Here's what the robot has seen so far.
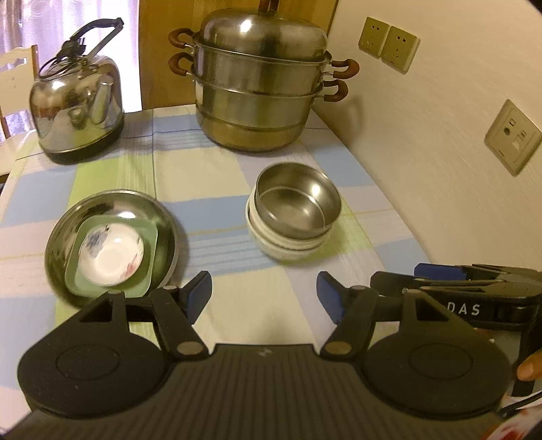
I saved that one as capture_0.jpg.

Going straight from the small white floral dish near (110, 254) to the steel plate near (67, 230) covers 3.4 inches.
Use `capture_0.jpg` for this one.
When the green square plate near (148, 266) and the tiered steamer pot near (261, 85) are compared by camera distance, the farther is the tiered steamer pot.
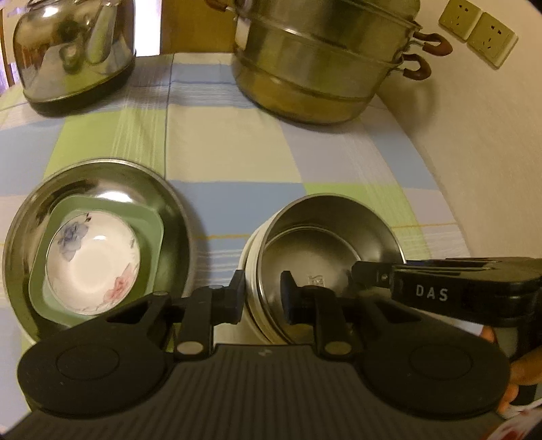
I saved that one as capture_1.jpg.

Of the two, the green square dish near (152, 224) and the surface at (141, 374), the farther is the green square dish near (152, 224).
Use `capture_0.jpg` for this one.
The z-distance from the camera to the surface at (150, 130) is 20.9 inches.
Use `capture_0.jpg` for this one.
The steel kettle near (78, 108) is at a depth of 13.9 inches.
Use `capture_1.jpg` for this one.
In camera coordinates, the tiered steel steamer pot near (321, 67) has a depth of 11.0 inches.
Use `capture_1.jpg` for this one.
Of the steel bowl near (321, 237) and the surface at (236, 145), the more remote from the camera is the surface at (236, 145).
